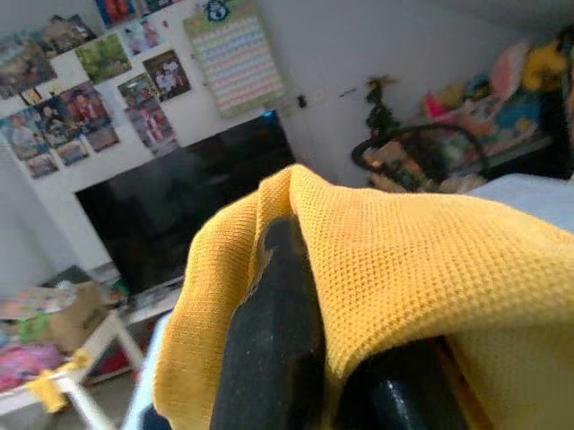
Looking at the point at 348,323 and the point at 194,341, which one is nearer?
the point at 348,323

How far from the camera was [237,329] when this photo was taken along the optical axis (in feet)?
0.202

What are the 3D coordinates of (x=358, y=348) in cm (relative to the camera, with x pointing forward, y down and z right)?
(5.3, 1.9, 1.0)

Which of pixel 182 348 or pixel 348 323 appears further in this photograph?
pixel 182 348

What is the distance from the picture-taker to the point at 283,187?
101 millimetres

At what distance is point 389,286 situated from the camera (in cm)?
5.6

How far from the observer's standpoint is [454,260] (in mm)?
58

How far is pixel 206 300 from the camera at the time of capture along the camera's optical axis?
0.088m

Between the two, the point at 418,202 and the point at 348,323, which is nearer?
the point at 348,323

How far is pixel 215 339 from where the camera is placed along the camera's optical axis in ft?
0.274

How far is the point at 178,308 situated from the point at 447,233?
0.065 metres

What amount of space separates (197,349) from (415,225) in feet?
0.178

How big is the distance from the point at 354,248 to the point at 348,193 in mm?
24

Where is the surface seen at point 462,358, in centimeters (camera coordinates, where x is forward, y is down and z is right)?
(6.6, 2.6, 3.1)

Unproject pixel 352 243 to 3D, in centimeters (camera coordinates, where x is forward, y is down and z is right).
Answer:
(6.5, 0.5, 1.1)

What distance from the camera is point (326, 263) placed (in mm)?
63

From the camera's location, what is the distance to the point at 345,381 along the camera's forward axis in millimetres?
54

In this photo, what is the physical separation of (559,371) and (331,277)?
1.73 inches

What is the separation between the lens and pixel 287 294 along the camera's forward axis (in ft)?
0.200

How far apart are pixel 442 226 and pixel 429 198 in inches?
0.57
